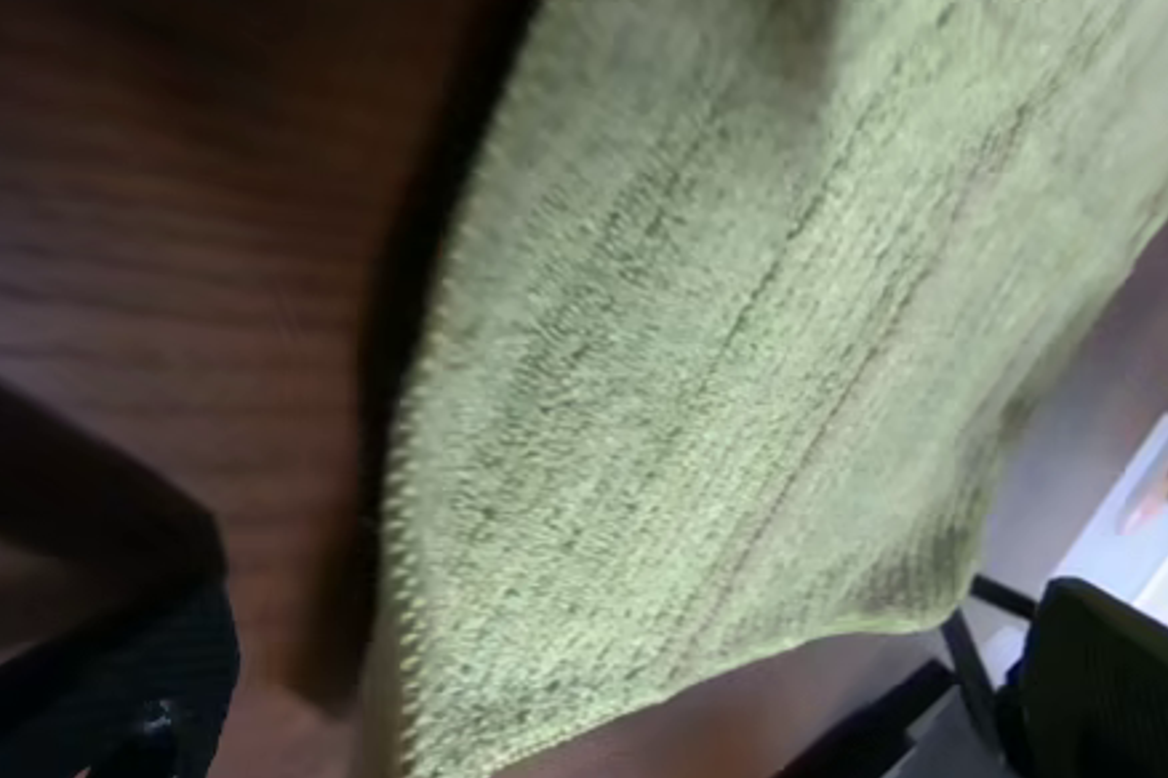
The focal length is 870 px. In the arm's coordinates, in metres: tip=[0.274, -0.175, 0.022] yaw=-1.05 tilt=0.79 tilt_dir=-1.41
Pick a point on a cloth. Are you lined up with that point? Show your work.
Cloth: at (908, 49)
Where the gripper would land if lowered straight down: (434, 445)
Error right in the image ~ 0.094 m
Error up in the image ~ 0.029 m
Image right, in the arm's axes = (cos(yaw), sin(yaw)) = (cos(-1.05), sin(-1.05)) = (0.498, -0.867)
Image up, in the arm's axes = (-sin(yaw), cos(yaw)) = (0.867, 0.498)
Move = error right * image right + error up * image up = 0.094 * (0.498, -0.867) + 0.029 * (0.867, 0.498) = (0.072, -0.067) m
Goal = tip + move = (0.274, -0.175) + (0.072, -0.067) = (0.346, -0.242) m
Distance to move = sqrt(0.072**2 + (-0.067)**2) = 0.098 m
Lined up (within 0.02 m)? 0.098 >= 0.02, so no
